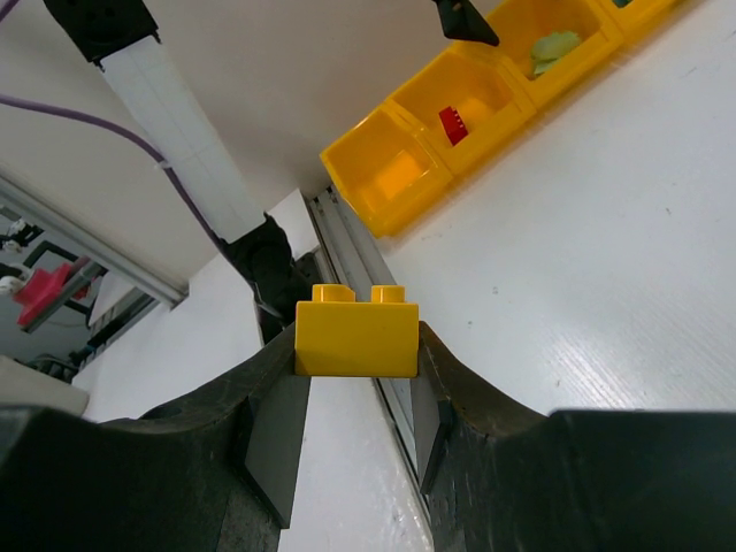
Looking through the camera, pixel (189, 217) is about 77.1cm away.
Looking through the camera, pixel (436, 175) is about 54.0cm away.
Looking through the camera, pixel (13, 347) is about 220.4cm away.
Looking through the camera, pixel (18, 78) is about 58.8cm away.
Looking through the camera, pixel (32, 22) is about 55.9cm away.
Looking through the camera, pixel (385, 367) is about 11.3cm away.
